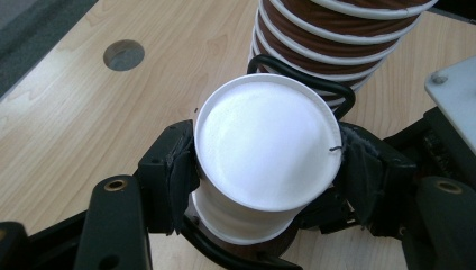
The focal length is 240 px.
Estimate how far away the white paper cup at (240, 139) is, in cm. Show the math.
True span ~ 5.3 cm
Opposite edges: (205, 103), (305, 205)
Apparent span = sqrt((305 - 205)**2 + (205 - 103)**2) = 143 px
Distance = focal length * true span / apparent span = 240 * 5.3 / 143 = 8.9 cm
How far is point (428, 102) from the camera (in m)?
0.291
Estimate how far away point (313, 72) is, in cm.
14.1
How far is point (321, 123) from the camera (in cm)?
9.9
